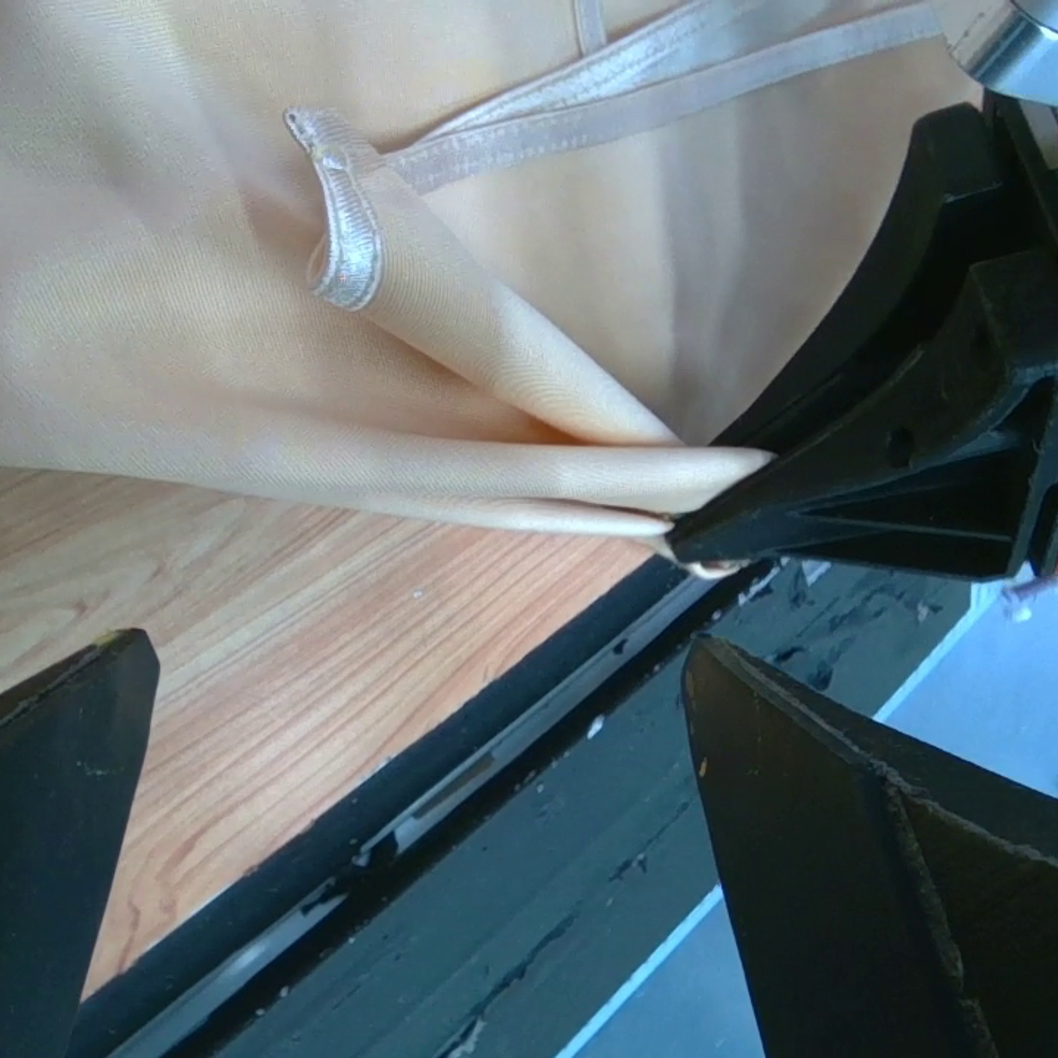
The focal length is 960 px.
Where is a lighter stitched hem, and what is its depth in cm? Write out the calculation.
Position in the image: (340, 152)
Opposite edges: (328, 110), (360, 309)
Apparent size = sqrt((360 - 328)^2 + (309 - 110)^2) = 202 px
Real size ≈ 3.5 cm
Depth = focal length * real size / apparent size = 960 * 3.5 / 202 = 16.6 cm
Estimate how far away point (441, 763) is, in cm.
25.6
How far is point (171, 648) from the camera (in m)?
0.183
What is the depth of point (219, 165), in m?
0.159
